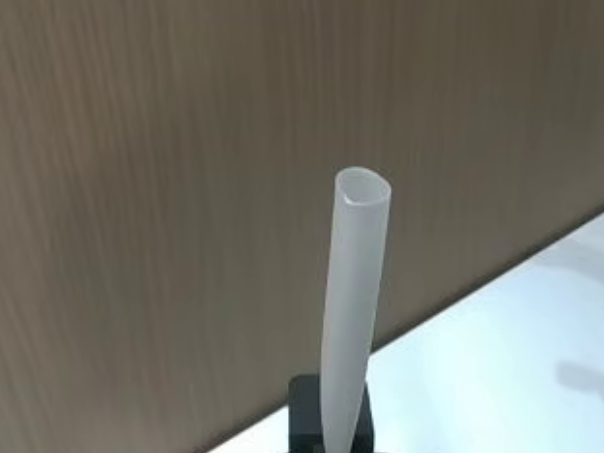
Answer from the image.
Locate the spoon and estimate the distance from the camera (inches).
I don't see the spoon anywhere in the frame.
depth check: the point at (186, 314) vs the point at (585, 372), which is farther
Between the point at (186, 314) and the point at (585, 372), the more distant from the lens is the point at (585, 372).
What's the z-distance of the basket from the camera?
I can't spot any basket.
